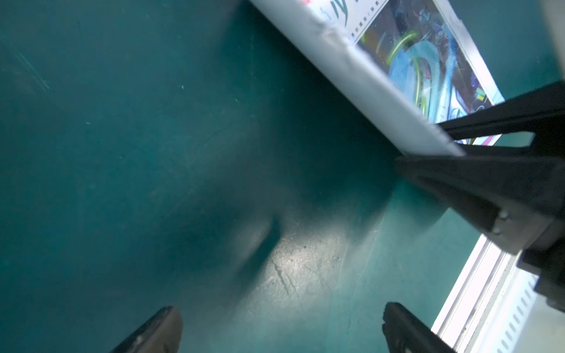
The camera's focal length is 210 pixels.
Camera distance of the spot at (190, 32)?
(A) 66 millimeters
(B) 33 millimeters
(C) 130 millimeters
C
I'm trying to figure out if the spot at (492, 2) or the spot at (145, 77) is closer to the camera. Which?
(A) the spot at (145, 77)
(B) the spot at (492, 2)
A
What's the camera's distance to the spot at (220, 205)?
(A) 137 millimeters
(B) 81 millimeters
A
